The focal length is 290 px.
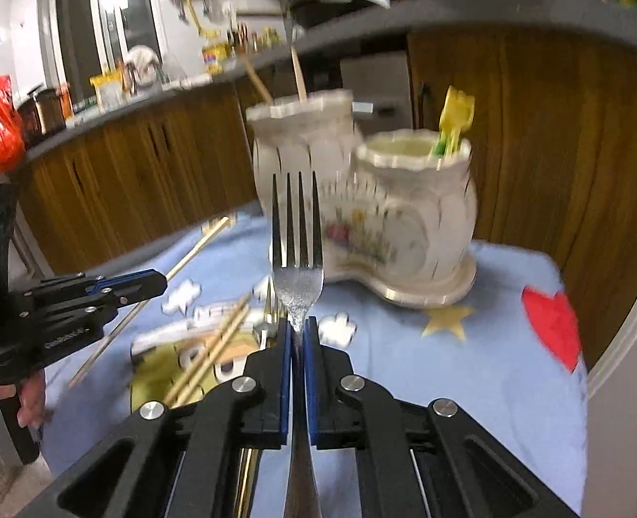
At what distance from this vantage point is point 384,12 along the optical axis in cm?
34.0

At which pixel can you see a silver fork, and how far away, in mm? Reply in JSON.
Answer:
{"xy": [298, 285], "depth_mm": 129}

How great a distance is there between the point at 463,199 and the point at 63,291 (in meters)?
0.28

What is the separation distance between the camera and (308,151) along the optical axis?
0.610 feet

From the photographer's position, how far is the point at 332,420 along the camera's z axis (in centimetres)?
6.8

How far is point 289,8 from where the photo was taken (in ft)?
2.49

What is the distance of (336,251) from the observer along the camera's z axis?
0.23 m

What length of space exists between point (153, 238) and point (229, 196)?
45.0 cm

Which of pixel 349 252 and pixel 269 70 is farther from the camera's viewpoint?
pixel 269 70

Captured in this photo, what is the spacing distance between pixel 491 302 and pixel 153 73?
187.3 centimetres

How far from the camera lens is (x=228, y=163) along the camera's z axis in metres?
1.34

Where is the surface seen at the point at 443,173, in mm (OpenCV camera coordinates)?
(74, -49, 156)

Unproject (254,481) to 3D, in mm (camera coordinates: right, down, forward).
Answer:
(-33, 124, 126)

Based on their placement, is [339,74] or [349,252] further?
[339,74]

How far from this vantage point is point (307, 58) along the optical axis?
628 millimetres

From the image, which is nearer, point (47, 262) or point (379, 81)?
point (379, 81)

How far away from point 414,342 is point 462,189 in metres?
0.11

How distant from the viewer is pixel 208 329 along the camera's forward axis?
232mm
